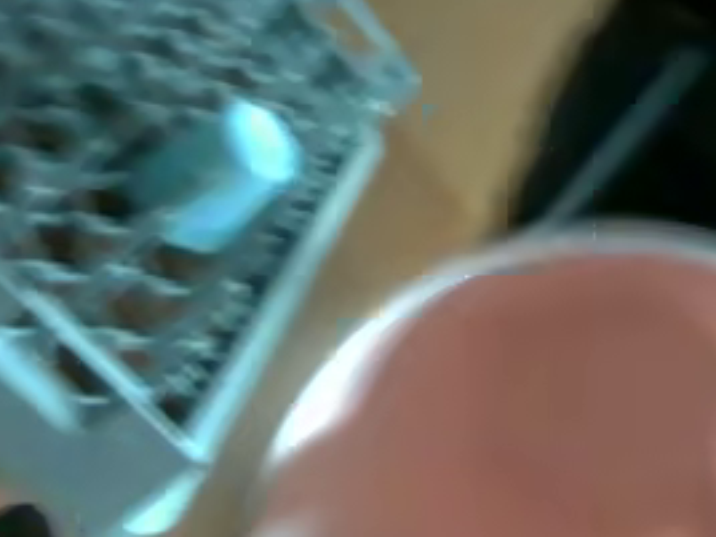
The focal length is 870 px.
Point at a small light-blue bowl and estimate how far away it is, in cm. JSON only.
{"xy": [223, 164], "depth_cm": 52.2}
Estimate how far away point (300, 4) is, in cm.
78.1
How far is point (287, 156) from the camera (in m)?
0.561
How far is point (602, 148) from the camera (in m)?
0.173
